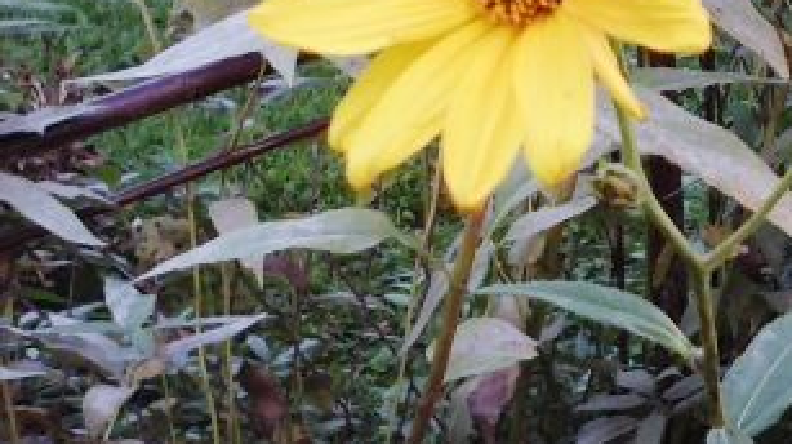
What's the distance from my viewpoint to the serrated leaf near (x=290, y=238)? Give it in inches. Round it. Write numbers in words.
Answer: Thirteen inches
What's the distance from my viewpoint to the spot at (x=661, y=27)? Give it in inches. Round it. Write numbers in words.
Answer: Eleven inches
What's the distance from my viewpoint to the wilted leaf near (x=715, y=163)? Give it in inches. Round it. Write numbers in words.
Answer: Thirteen inches
What's the distance from my viewpoint to the spot at (x=553, y=89)? Give it in inches. Round it. Write numbers in words.
Answer: Eleven inches
What's the distance from my viewpoint to the spot at (x=491, y=163)? Give it in inches. Round it. Write numbers in words.
Answer: Eleven inches
What's the distance from my viewpoint to the spot at (x=682, y=37)? Give it in inches. Round it. Write numbers in words.
Answer: Ten inches
